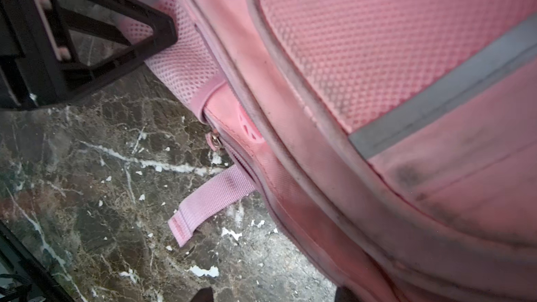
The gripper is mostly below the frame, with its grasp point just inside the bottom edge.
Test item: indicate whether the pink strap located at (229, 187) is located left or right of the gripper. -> left
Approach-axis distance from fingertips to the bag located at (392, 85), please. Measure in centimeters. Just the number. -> 2.0
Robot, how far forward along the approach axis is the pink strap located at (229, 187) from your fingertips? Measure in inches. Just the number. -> 3.7
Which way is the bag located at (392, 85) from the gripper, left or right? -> right
